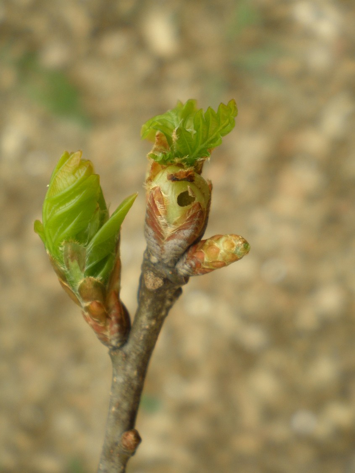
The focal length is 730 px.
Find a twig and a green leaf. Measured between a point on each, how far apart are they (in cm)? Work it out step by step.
Twig: pixel (135, 365), depth ≈ 7.1 cm
Green leaf: pixel (190, 131), depth ≈ 6.4 cm
Gap in the image plane ≈ 2.2 cm
Depth gap = 7.1 − 6.4 = 0.7 cm
Distance = √(gap in the image plane² + depth gap²) = √(2.2² + 0.7²) = 2.3 cm
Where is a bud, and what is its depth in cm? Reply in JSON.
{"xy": [85, 243], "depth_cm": 6.9}
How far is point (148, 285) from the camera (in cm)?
6.8
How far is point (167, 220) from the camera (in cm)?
6.4
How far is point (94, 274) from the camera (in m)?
0.070
